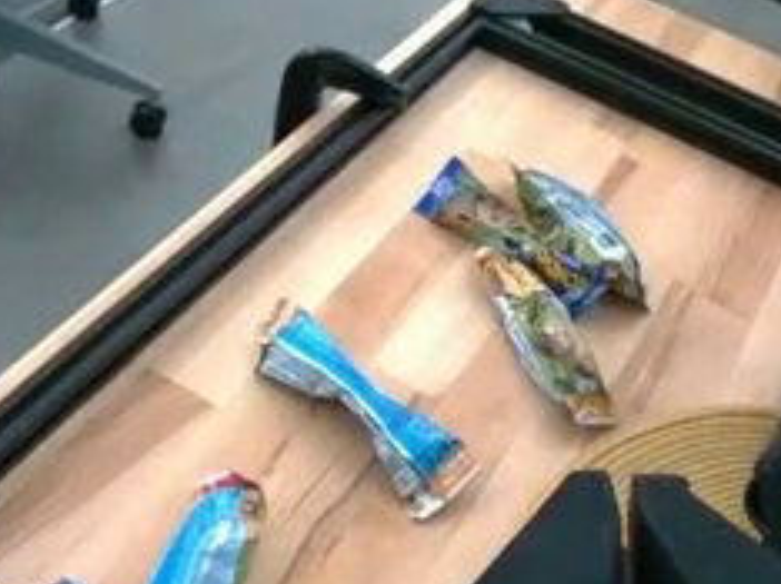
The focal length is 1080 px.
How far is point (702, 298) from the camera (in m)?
0.68
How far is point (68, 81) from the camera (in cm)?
198.0
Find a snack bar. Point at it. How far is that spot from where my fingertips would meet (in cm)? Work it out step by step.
Where the fingertips would meet: pixel (623, 519), depth ≈ 11.0 cm
Snack bar: pixel (355, 398), depth ≈ 52.2 cm
Ahead = object depth − fingertip depth = 52.2 − 11.0 = 41.2 cm
Right of the fingertips ≈ -9.1 cm
Down from the fingertips ≈ 1.4 cm
Straight-line distance = √(ahead² + right² + down²) = √(41.2² + (-9.1)² + 1.4²) = 42.2 cm
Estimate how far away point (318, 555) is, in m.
0.49
